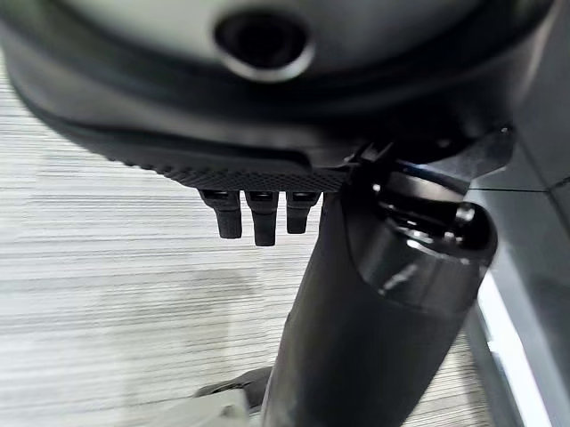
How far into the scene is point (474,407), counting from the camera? 0.633 meters
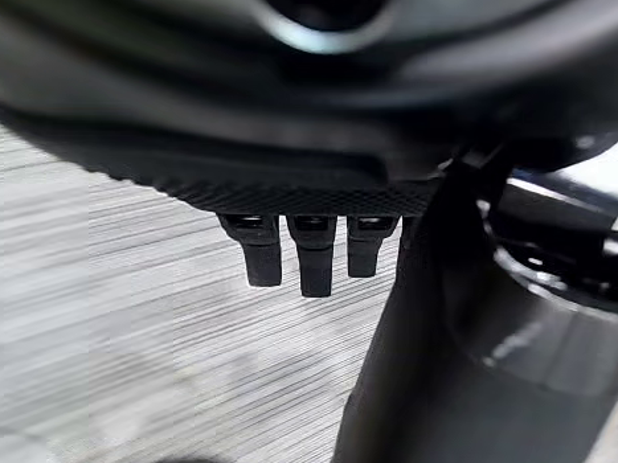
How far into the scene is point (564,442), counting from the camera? 0.058 meters
